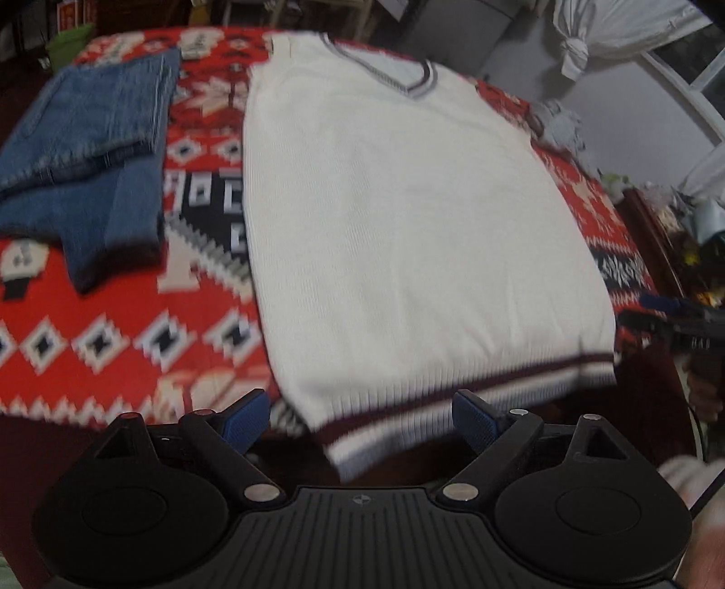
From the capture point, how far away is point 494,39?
4.247 feet

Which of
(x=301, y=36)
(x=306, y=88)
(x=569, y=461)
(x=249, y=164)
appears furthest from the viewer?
(x=301, y=36)

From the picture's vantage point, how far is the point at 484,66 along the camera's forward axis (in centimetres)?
151.7

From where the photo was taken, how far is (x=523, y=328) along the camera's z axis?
0.266 m

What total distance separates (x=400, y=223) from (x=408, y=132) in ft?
0.486

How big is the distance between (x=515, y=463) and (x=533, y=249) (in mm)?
297

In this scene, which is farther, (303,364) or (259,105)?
(259,105)

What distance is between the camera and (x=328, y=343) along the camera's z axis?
0.655ft

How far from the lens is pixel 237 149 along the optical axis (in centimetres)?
24.8

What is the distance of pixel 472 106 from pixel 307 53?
263 millimetres

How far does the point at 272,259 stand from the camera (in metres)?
0.206

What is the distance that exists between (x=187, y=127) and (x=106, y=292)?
17.4 centimetres

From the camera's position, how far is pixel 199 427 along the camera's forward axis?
87mm

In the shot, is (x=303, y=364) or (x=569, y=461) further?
(x=303, y=364)

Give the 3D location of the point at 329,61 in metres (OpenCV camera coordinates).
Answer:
(-0.046, -0.341, 0.357)

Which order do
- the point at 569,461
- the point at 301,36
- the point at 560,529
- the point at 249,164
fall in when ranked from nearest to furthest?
the point at 560,529
the point at 569,461
the point at 249,164
the point at 301,36

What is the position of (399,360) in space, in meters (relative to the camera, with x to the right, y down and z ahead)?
(0.023, 0.028, 0.213)

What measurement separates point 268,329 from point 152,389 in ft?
0.254

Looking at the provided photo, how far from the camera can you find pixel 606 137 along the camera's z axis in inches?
40.56

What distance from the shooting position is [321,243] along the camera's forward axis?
0.223 meters

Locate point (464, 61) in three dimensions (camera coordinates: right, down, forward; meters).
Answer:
(0.568, -1.428, 1.438)

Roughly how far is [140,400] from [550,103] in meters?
0.754

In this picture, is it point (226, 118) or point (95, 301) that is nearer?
point (95, 301)
